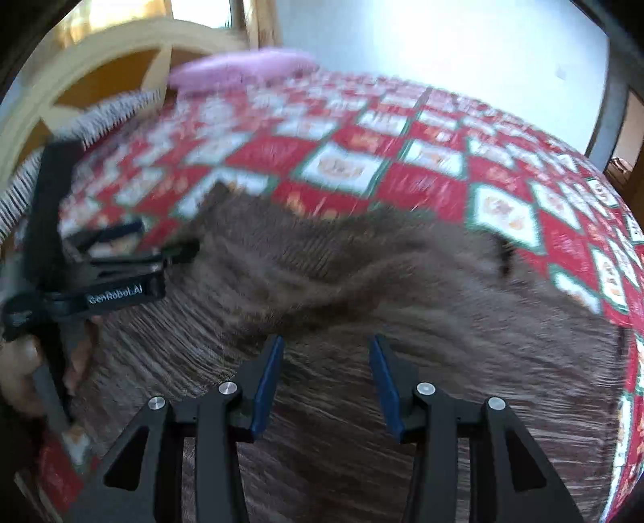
Depth-wise, the spot at pixel (527, 370) or the spot at pixel (186, 406): which comes first?
The spot at pixel (186, 406)
I want the one farther from the camera, the spot at pixel (144, 356) or the spot at pixel (143, 117).
The spot at pixel (143, 117)
the depth at the spot at pixel (457, 303)?
Around 144 millimetres
Which has the larger distance to the camera, the spot at pixel (401, 430) or the spot at pixel (237, 353)?
The spot at pixel (237, 353)
dist the spot at pixel (237, 353) to the spot at pixel (186, 406)?
Around 67 millimetres
I'm wondering how far the spot at pixel (527, 370) is from the spot at pixel (401, 430).
Around 114 millimetres
